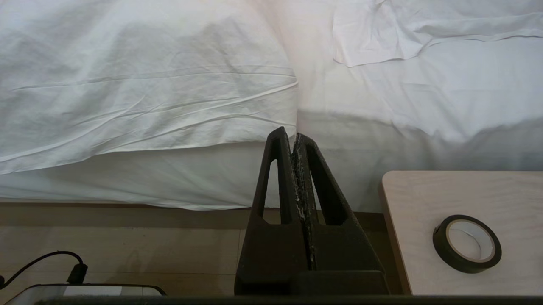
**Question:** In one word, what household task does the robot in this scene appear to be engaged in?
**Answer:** Bedmaking

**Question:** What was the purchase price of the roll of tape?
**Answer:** The price of the roll of tape cannot be determined from the photo.

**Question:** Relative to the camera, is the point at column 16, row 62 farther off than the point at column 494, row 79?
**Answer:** no

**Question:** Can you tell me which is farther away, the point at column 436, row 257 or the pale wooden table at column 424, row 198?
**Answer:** Probably the pale wooden table at column 424, row 198.

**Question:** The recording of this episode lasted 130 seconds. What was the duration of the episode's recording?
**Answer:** 130 seconds

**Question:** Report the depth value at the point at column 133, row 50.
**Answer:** Looks like 31.7cm.

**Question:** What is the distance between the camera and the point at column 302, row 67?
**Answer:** It's about 37.7cm away.

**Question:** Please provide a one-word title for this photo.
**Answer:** Bedside

